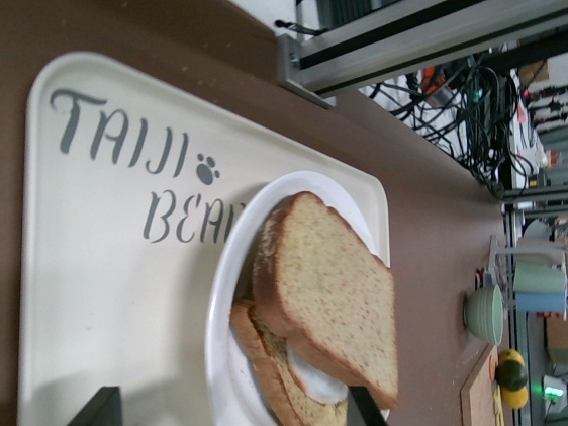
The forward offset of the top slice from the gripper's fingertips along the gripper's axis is 3 inches.
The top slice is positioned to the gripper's right.
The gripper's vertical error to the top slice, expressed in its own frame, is 1 inch up.
